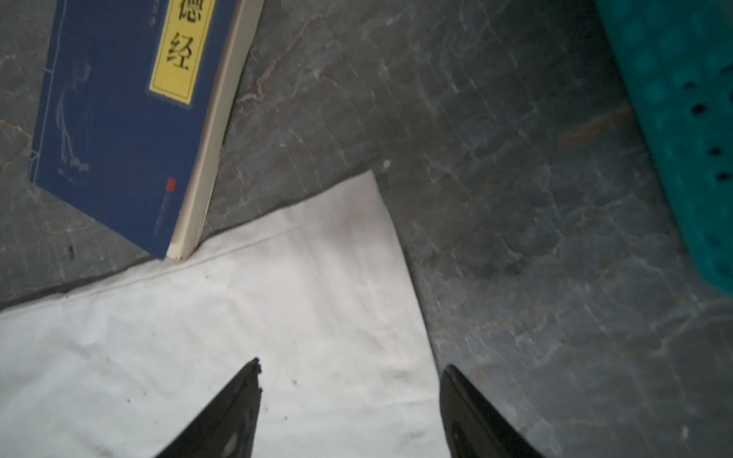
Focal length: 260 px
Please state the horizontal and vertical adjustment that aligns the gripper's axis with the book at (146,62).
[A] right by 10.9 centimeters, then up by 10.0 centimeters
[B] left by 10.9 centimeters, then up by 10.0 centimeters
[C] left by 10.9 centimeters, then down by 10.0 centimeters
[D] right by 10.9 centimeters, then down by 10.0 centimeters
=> [B]
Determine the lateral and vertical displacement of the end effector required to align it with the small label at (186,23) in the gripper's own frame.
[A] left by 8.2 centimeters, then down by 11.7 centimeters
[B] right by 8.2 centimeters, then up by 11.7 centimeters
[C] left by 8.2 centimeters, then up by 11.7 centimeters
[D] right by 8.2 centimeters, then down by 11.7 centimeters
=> [C]
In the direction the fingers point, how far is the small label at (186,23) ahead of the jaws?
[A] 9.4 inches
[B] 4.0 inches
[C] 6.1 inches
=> [B]
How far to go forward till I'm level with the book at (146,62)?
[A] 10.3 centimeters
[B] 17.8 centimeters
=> [A]
